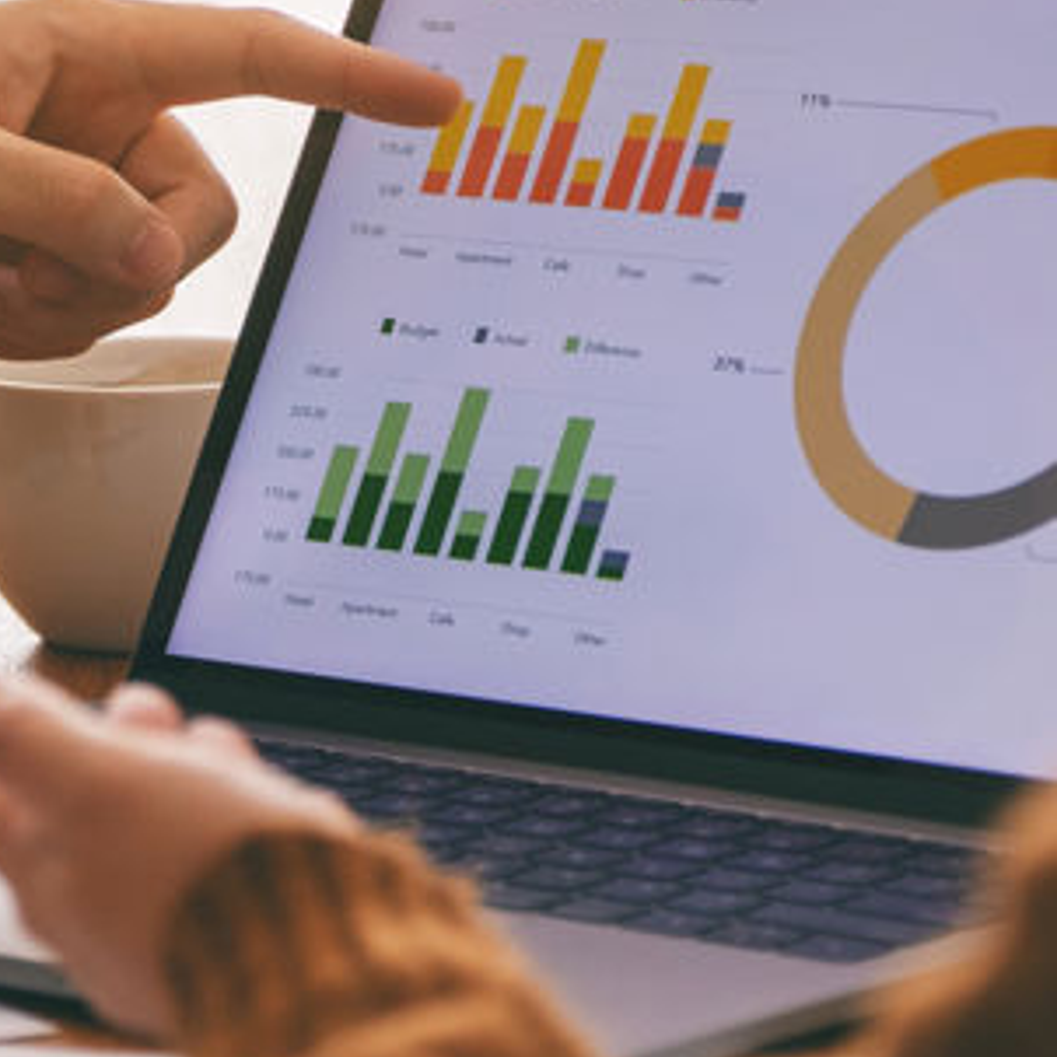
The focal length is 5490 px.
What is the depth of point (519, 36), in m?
1.167
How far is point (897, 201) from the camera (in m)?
1.105
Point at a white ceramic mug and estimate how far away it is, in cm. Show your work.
Location: (82, 474)
Edges: (36, 628), (120, 337)
Size in pixels = sqrt((120 - 36)^2 + (628 - 337)^2) = 303 px
Real size ≈ 6.9 cm
Distance from the camera = focal length * real size / size in pixels = 5490 * 6.9 / 303 = 125.0 cm
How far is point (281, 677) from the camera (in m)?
1.167
